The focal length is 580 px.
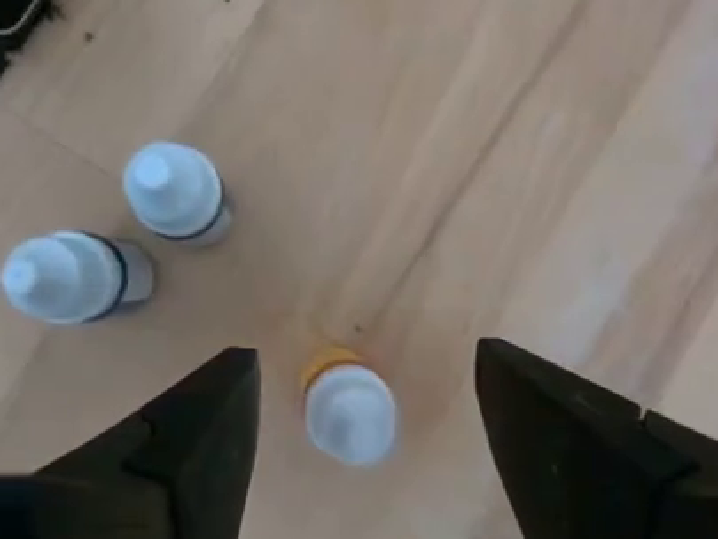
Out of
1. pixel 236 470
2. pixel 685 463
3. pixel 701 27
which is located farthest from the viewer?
pixel 701 27

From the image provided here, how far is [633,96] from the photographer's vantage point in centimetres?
15.2

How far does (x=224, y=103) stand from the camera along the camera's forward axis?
5.46 inches

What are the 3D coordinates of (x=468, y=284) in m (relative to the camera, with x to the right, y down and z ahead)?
(0.027, 0.004, 0.145)

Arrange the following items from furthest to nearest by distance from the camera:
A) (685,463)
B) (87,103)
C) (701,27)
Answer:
(701,27) → (87,103) → (685,463)

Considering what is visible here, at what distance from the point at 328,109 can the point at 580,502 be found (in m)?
0.10

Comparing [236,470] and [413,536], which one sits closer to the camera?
[236,470]

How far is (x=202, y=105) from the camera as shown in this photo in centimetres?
13.8

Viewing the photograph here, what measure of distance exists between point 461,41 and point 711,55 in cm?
6.6

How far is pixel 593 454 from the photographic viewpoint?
72mm

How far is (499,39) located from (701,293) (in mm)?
83

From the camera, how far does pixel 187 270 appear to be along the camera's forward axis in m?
0.14

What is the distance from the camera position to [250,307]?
0.14 metres

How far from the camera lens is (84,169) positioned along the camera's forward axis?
0.13 meters

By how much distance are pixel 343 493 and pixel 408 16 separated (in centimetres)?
12.0

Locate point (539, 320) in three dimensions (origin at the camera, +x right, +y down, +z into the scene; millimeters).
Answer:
(45, 13, 147)

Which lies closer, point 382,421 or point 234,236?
point 382,421

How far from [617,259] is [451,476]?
0.07 metres

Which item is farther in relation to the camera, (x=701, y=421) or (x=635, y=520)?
(x=701, y=421)

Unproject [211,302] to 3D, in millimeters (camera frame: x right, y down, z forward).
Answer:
(-36, 8, 137)

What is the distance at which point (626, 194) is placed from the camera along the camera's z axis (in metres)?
0.15

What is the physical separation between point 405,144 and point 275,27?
0.143ft

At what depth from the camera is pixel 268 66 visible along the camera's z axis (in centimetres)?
14.0
